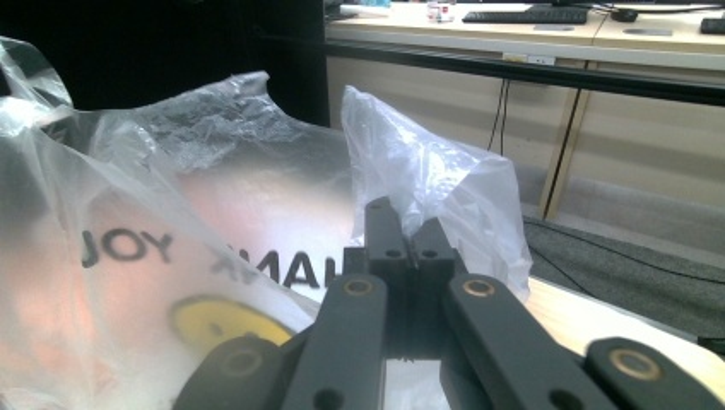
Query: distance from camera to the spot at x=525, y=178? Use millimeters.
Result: 1619 mm
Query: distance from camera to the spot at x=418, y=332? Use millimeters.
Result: 81 mm
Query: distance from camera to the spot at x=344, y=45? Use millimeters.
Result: 1270 mm
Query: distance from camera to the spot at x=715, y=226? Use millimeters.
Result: 1414 mm
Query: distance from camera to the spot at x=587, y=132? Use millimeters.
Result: 1310 mm
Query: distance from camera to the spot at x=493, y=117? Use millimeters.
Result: 1455 mm
